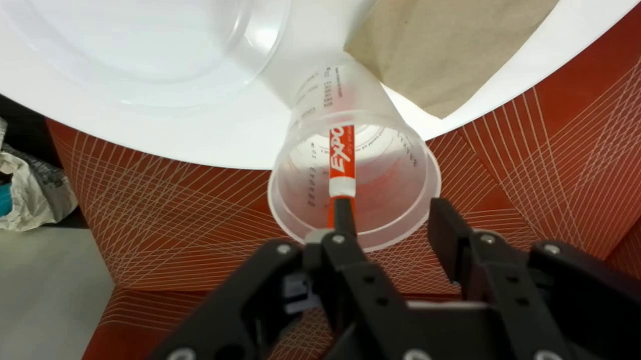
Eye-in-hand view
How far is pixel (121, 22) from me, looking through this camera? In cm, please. 23.8 cm
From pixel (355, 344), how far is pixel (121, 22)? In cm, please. 24.9 cm
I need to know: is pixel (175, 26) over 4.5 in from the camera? yes
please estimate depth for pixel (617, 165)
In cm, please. 69.3 cm
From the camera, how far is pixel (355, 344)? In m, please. 0.083 m
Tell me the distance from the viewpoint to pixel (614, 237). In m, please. 0.816 m
